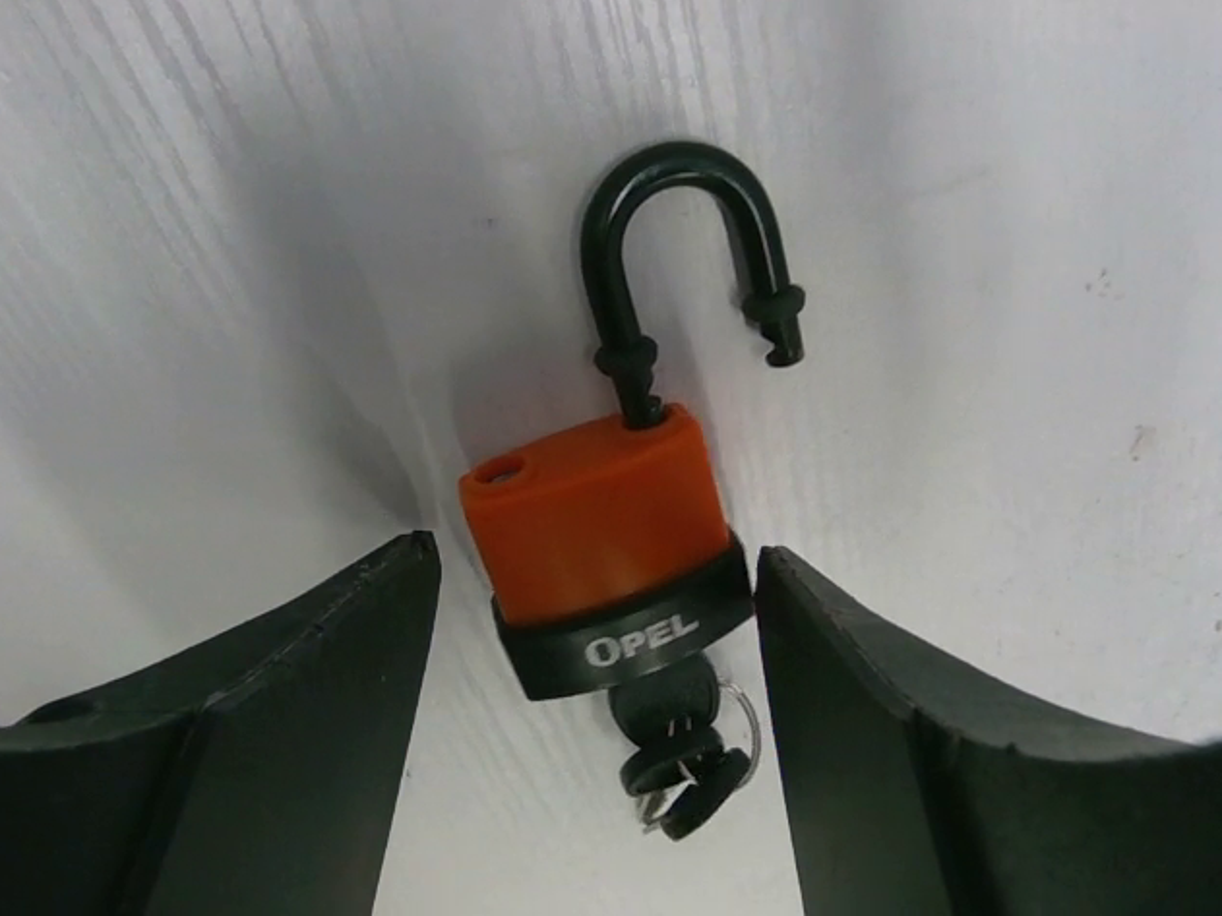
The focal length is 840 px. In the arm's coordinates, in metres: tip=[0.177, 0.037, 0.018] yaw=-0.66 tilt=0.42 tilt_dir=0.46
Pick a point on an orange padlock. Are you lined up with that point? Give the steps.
Orange padlock: pixel (611, 552)
Where the gripper would land: (592, 556)
Error right in the picture ≈ 0.003 m
Error up in the picture ≈ 0.006 m
Picture right, in the arm's axes = (cos(yaw), sin(yaw)) = (cos(-0.66), sin(-0.66)) = (0.790, -0.613)
Picture up, in the arm's axes = (-sin(yaw), cos(yaw)) = (0.613, 0.790)
Move = error right · picture right + error up · picture up = 0.003 · (0.790, -0.613) + 0.006 · (0.613, 0.790) = (0.006, 0.003) m
Target = tip + move = (0.177, 0.037) + (0.006, 0.003) = (0.183, 0.040) m
Length of the move = √(0.006² + 0.003²) = 0.007 m
Lined up (within 0.02 m)? 0.007 < 0.02, so yes
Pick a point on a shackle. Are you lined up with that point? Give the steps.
Shackle: pixel (669, 165)
Where the gripper would land: (592, 556)
Error right in the picture ≈ 0.015 m
Error up in the picture ≈ 0.064 m
Picture right, in the arm's axes = (cos(yaw), sin(yaw)) = (cos(-0.66), sin(-0.66)) = (0.790, -0.613)
Picture up, in the arm's axes = (-sin(yaw), cos(yaw)) = (0.613, 0.790)
Move = error right · picture right + error up · picture up = 0.015 · (0.790, -0.613) + 0.064 · (0.613, 0.790) = (0.051, 0.041) m
Target = tip + move = (0.177, 0.037) + (0.051, 0.041) = (0.228, 0.078) m
Length of the move = √(0.051² + 0.041²) = 0.065 m
Lined up (within 0.02 m)? 0.065 ≥ 0.02, so no
